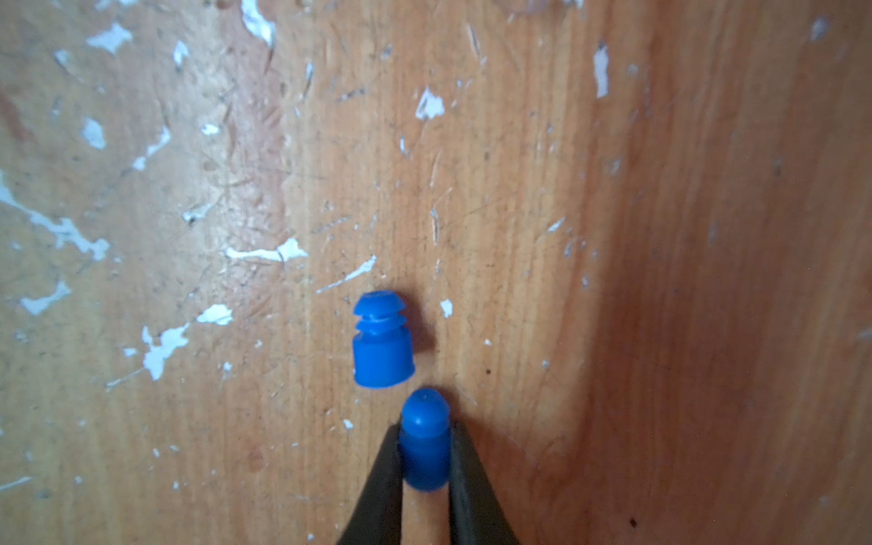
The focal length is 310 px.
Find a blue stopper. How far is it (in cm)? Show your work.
Position in the image: (425, 444)
Edges: (399, 440), (451, 440)
Size in the image = 451 - 399 = 52 px
Real size ≈ 1.5 cm
Depth = focal length · real size / size in the image = 310 · 1.5 / 52 = 8.9 cm
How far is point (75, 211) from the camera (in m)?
0.083
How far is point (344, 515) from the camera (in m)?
0.107
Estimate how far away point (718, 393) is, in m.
0.098
